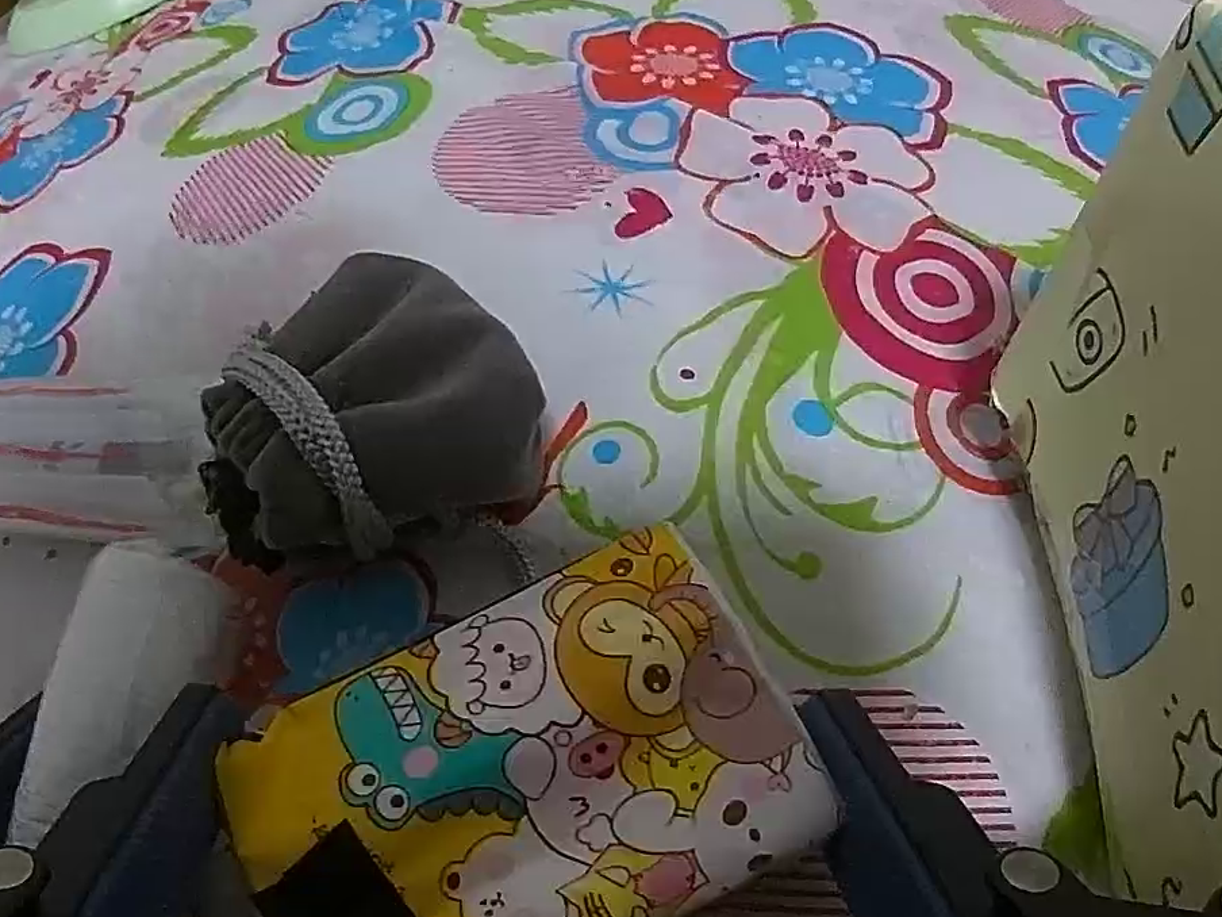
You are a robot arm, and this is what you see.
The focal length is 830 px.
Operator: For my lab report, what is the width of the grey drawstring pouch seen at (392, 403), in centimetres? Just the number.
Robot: 6
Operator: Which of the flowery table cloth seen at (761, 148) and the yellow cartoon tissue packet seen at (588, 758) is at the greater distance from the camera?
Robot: flowery table cloth
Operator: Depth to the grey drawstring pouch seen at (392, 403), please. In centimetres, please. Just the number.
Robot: 13
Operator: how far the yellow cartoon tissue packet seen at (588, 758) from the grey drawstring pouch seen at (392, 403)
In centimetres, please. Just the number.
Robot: 6
